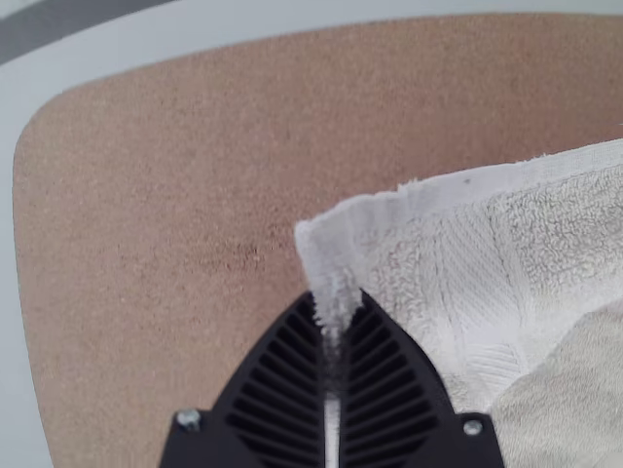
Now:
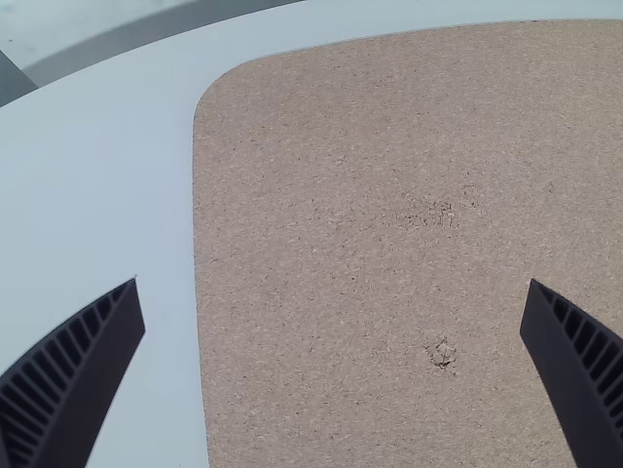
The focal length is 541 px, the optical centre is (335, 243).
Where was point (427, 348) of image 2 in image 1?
hidden
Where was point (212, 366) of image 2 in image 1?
[48, 413]
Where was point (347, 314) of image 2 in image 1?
[157, 365]
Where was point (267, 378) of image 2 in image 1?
[95, 426]
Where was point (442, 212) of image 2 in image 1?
[246, 256]
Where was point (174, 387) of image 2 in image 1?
[22, 431]
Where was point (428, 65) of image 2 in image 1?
[239, 86]
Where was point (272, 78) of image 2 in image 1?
[83, 110]
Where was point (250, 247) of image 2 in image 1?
[66, 296]
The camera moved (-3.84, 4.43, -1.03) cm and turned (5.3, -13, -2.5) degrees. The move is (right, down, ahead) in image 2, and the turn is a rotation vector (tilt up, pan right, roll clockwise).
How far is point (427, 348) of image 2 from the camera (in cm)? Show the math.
Same point in image 1: hidden, so can't triangulate
Depth by eye ≈ 24.7 cm
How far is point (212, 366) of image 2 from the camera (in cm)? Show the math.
Same point in image 1: (48, 413)
Lens distortion: too large to triangulate
Depth by eye ≈ 26.2 cm
